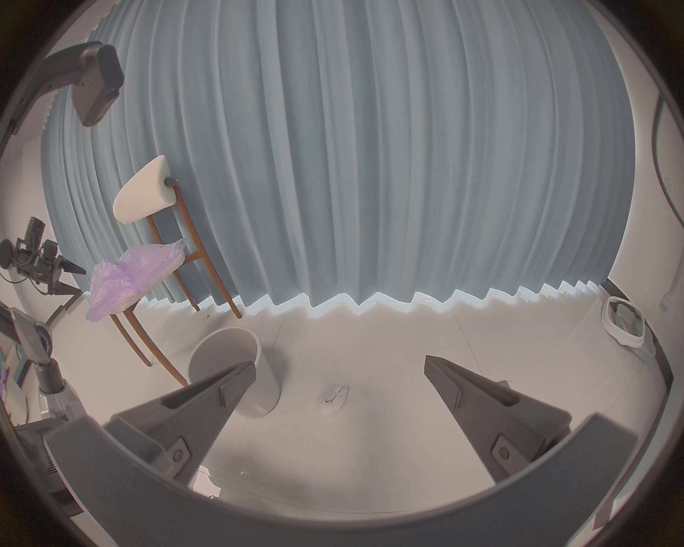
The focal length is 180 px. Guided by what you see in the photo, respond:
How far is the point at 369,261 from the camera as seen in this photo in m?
0.767

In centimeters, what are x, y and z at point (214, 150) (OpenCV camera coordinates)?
(-47.5, -46.4, 53.0)

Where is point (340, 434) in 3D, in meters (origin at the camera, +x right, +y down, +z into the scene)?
(-0.002, 0.453, 0.422)

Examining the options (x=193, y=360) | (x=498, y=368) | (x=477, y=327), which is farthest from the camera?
(x=477, y=327)

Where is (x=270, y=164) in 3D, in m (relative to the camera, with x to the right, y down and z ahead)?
(-0.258, -0.400, 0.590)

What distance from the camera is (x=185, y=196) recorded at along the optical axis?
559mm

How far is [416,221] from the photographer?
619 mm

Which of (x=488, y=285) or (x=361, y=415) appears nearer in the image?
(x=361, y=415)

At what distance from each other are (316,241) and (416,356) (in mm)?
584

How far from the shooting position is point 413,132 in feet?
1.495

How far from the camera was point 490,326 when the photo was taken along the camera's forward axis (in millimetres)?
670

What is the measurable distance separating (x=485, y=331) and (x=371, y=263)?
1.924 ft

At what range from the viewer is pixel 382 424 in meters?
0.435

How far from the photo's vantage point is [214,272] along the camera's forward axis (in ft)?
2.382

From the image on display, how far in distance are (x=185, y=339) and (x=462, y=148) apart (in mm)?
1452

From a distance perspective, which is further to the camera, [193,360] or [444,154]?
[444,154]

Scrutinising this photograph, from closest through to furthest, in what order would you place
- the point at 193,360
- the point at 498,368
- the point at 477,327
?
1. the point at 193,360
2. the point at 498,368
3. the point at 477,327

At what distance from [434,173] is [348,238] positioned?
1.297 feet

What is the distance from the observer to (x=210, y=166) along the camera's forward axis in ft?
1.812

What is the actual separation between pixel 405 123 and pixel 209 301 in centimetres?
134.3

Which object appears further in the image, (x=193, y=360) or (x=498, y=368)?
(x=498, y=368)

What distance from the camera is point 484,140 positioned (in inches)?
17.39

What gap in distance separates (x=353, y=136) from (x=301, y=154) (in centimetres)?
18.0
